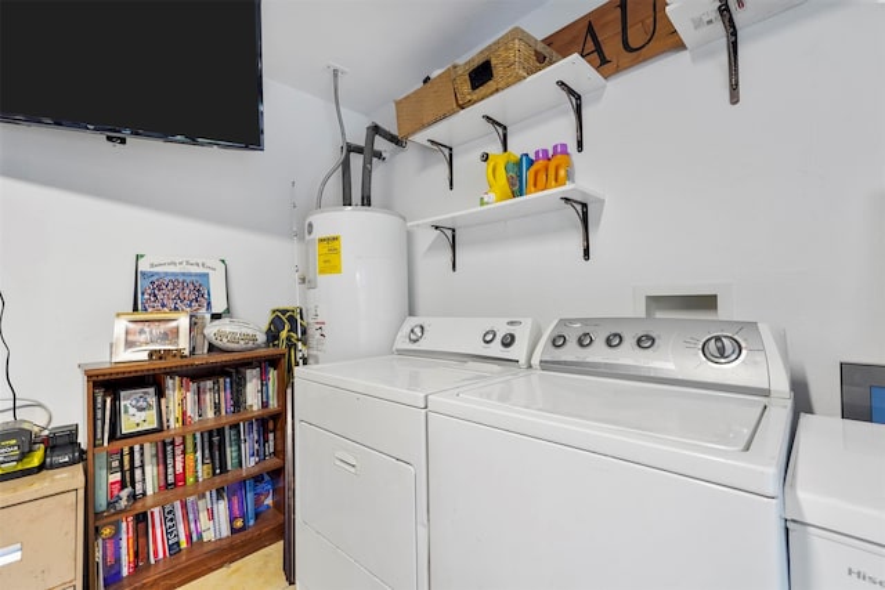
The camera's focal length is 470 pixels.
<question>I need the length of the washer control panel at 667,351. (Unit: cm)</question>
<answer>63.3 centimeters</answer>
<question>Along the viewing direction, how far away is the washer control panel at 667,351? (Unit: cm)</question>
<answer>122.8 centimeters</answer>
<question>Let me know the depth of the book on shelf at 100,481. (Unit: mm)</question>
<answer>1663 millimeters</answer>
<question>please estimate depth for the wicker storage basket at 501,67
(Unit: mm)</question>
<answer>1636 millimeters</answer>
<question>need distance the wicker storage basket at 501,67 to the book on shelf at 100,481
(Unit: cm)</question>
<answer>202.9 centimeters</answer>
